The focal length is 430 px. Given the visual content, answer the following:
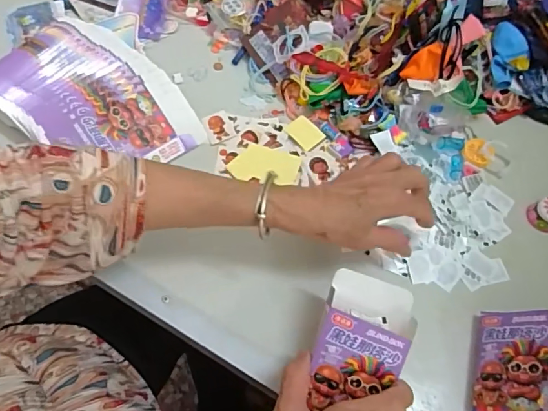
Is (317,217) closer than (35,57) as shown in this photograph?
Yes

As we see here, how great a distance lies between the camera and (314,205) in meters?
0.339

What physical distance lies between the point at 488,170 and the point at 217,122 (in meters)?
0.306

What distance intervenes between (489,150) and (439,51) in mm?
121

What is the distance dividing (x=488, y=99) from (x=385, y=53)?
0.455 ft

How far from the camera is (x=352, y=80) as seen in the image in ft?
1.601

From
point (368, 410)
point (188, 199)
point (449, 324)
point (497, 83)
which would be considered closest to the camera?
point (368, 410)

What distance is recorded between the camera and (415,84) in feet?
1.531

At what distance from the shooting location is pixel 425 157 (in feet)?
1.585

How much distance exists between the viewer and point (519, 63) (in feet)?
1.693

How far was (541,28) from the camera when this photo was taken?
53.2 cm

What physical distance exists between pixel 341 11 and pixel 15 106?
360 millimetres

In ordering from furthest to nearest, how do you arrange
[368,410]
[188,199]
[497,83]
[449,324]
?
[497,83] > [449,324] > [188,199] > [368,410]

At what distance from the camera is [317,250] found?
1.409 ft

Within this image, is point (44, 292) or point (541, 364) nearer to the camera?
point (541, 364)

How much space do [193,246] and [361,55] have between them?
0.281 meters

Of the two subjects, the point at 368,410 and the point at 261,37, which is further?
the point at 261,37

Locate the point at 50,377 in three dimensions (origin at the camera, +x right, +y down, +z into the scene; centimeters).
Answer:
(-19.5, 15.1, 36.8)

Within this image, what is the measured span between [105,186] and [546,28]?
1.760 feet

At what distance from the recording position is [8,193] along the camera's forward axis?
0.274 meters

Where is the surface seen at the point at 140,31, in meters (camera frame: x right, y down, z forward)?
(-0.166, -0.215, 0.543)

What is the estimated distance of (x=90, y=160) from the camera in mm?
313

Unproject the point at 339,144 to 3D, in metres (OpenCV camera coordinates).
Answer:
(0.072, -0.067, 0.483)
